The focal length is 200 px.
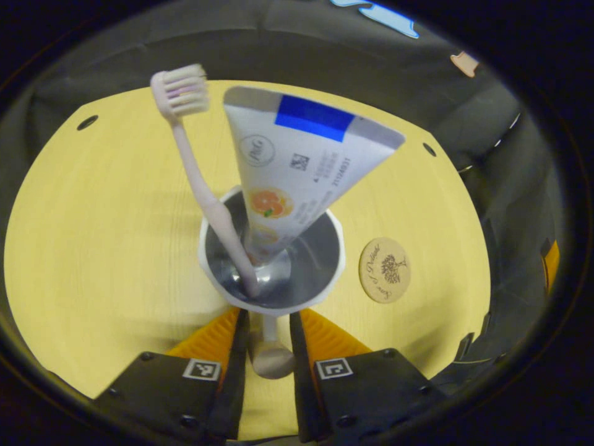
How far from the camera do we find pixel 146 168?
0.671 ft

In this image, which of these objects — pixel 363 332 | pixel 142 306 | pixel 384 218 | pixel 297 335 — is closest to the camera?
pixel 297 335

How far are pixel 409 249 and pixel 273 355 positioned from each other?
0.283 m

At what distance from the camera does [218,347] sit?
3.23 inches

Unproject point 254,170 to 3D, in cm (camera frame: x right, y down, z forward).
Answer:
(-1.3, -1.9, 6.1)

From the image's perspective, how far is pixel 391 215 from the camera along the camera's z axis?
11.77 inches

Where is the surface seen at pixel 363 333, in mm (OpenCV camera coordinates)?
(92, 159, 209)

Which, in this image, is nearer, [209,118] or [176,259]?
[176,259]

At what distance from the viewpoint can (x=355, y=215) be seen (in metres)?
0.273

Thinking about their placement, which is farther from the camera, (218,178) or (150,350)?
(218,178)

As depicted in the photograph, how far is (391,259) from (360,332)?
0.125 meters

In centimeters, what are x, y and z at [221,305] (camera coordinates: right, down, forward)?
(-7.6, 9.6, 17.7)

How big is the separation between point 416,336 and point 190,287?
349mm

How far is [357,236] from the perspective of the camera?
10.31 inches

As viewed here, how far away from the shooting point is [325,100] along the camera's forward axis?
1.345 feet

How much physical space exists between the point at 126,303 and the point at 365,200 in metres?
0.356

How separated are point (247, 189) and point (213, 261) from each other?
0.199 feet

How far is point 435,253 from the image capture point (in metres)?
0.308

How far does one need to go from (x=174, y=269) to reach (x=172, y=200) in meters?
0.094

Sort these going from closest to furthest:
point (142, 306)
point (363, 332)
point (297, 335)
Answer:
point (297, 335) < point (142, 306) < point (363, 332)

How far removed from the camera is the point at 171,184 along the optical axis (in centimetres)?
20.8

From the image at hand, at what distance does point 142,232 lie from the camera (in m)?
0.175

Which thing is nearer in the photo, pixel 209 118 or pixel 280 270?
pixel 280 270
